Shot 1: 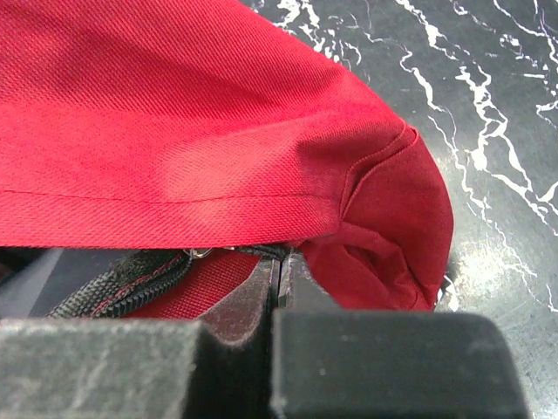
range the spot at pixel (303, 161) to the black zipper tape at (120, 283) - 3.3 inches
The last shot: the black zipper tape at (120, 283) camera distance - 5.9 inches
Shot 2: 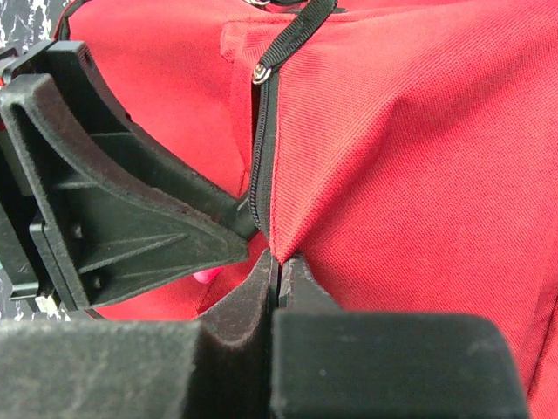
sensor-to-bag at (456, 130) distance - 6.0 inches
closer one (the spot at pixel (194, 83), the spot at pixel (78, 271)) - The spot at pixel (78, 271)
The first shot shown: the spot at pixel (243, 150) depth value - 5.6 inches
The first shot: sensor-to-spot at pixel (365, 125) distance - 5.9 inches
